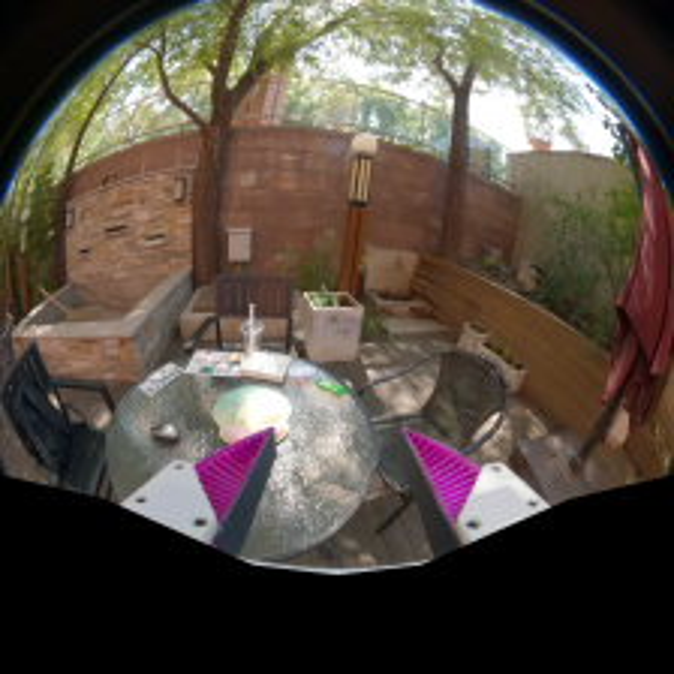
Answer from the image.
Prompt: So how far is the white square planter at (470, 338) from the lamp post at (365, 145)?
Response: 2240 millimeters

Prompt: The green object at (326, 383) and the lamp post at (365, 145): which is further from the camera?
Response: The lamp post

